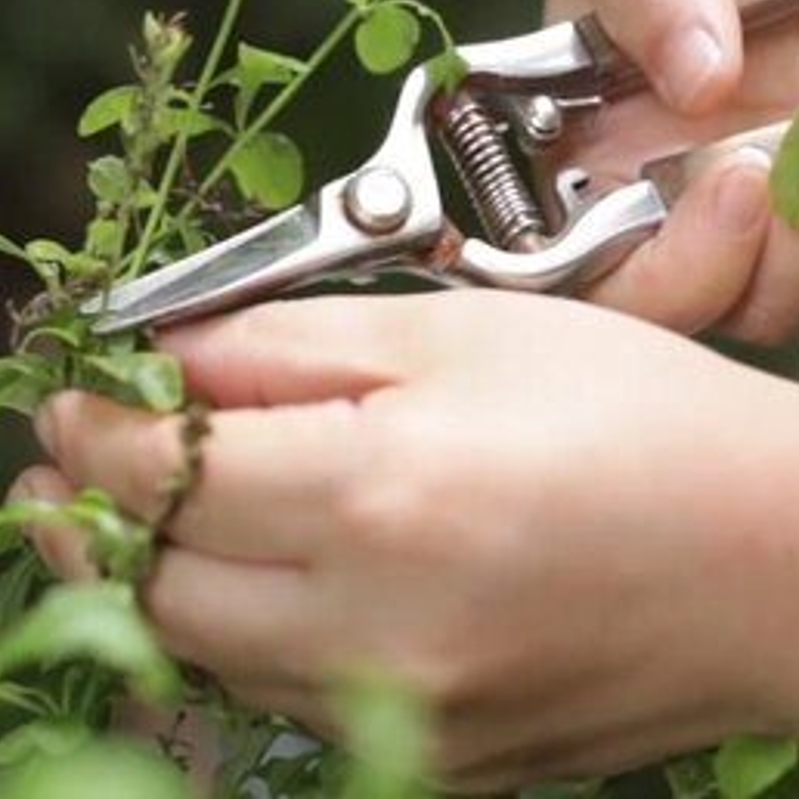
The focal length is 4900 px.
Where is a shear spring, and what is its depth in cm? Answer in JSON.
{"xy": [490, 174], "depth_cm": 85.9}
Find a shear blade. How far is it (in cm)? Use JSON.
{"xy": [215, 277], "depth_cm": 79.7}
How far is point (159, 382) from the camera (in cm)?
75.7
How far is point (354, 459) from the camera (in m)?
0.774
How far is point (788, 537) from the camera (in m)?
0.795
